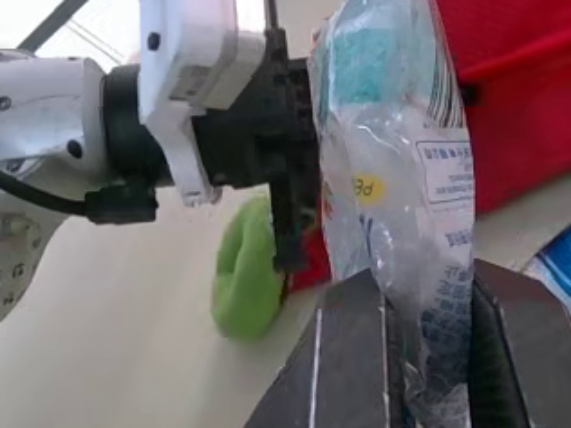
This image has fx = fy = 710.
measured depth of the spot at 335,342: 7.1 cm
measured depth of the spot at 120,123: 26.3 cm
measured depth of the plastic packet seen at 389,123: 8.9 cm
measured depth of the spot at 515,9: 27.8 cm
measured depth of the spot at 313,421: 6.2 cm
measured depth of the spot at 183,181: 25.8 cm
